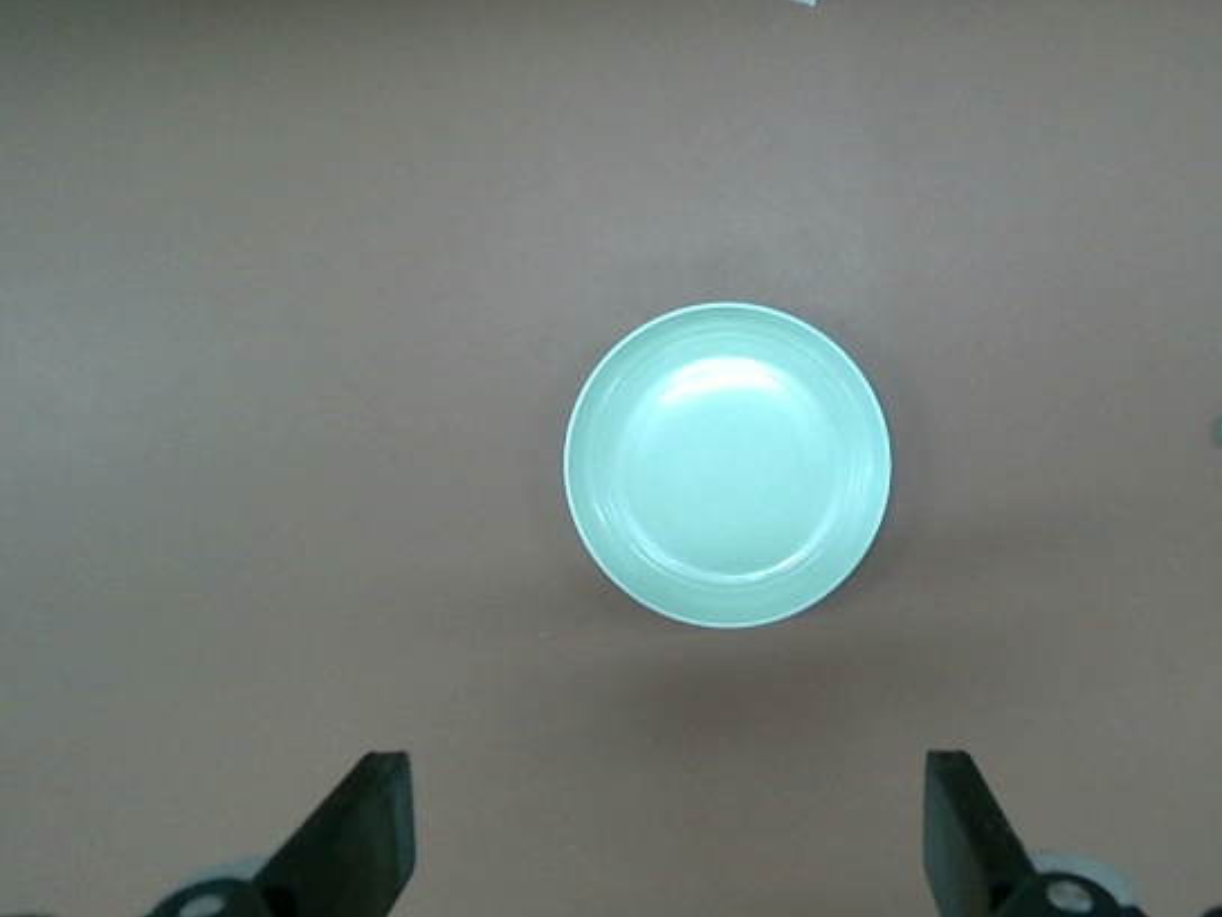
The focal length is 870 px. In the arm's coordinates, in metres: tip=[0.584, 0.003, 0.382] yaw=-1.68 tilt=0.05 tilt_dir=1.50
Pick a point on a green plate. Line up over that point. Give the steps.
Green plate: at (726, 448)
Spot straight below the gripper: (739, 486)
Gap right in the image ≈ -0.008 m
Gap up in the image ≈ 0.024 m
Image right, in the arm's axes = (cos(yaw), sin(yaw)) = (cos(-1.68), sin(-1.68)) = (-0.109, -0.994)
Image up, in the arm's axes = (-sin(yaw), cos(yaw)) = (0.994, -0.109)
Move = gap right * image right + gap up * image up = -0.008 * (-0.109, -0.994) + 0.024 * (0.994, -0.109) = (0.025, 0.005) m
New position = tip + move = (0.584, 0.003) + (0.025, 0.005) = (0.609, 0.008) m
Distance to move = sqrt(0.025^2 + 0.005^2) = 0.025 m
Lined up to begin with (within 0.02 m)? 0.025 >= 0.02, so no
